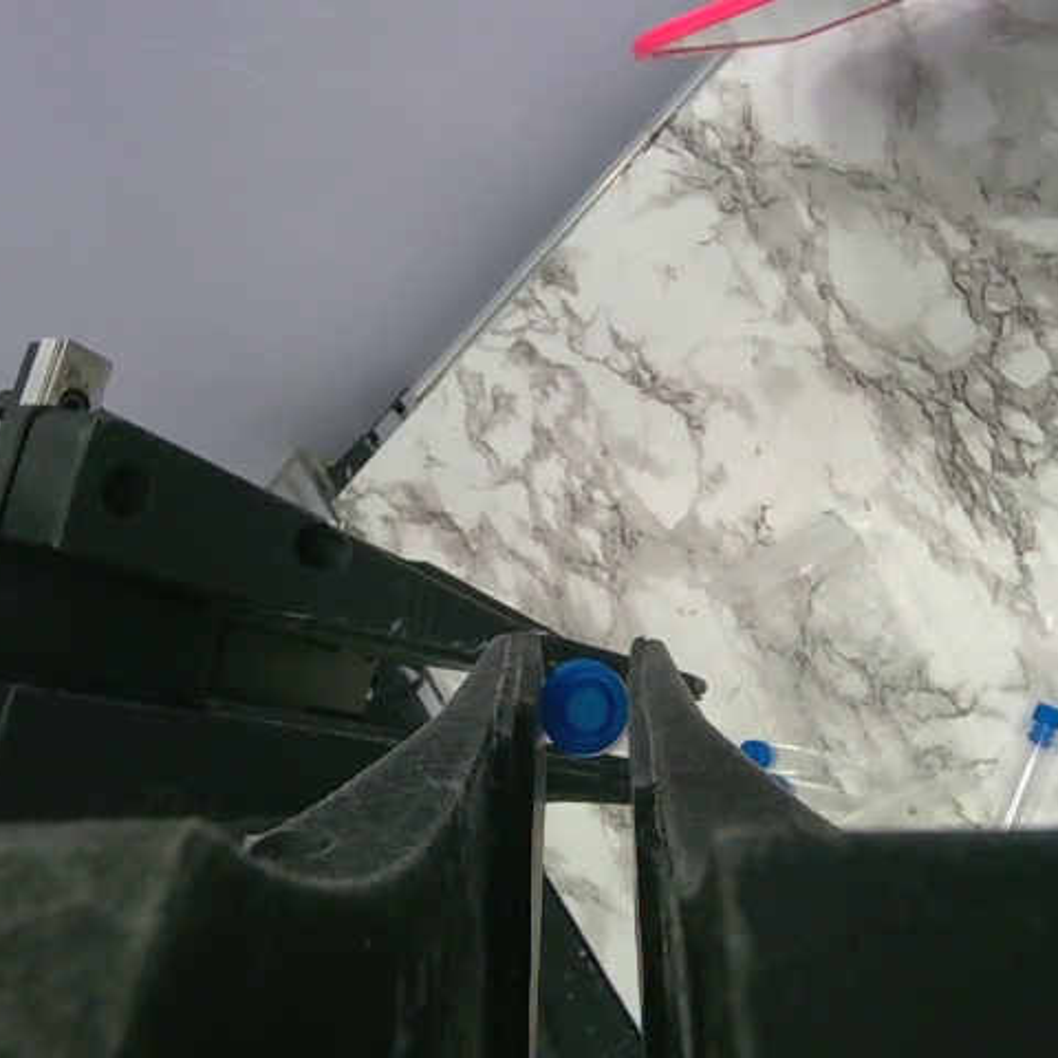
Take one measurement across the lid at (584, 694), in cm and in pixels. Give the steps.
Physical size ≈ 1.3 cm
Edges: (584, 660), (584, 754)
Apparent size = 754 − 660 = 94 px
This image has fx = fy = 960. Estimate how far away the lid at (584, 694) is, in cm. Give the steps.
Depth = focal length × physical size ÷ apparent size = 960 × 1.3 ÷ 94 = 13.3 cm
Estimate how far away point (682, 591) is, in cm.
51.9
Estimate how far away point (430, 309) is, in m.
0.678
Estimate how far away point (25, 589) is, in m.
0.139
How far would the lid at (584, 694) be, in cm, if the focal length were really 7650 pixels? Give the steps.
Depth = focal length × physical size ÷ apparent size = 7650 × 1.3 ÷ 94 = 105.8 cm
